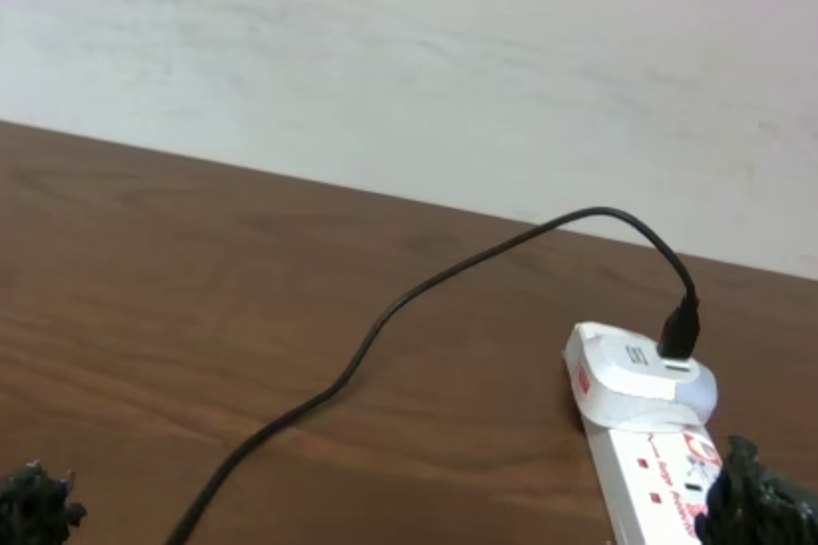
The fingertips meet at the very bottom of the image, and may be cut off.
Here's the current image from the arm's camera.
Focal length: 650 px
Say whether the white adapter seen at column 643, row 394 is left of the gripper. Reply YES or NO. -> NO
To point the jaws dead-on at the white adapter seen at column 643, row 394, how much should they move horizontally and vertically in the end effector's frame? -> Go 5.4 in to the right and 4.4 in down.
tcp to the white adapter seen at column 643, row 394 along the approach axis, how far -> About 8.1 in, forward only.
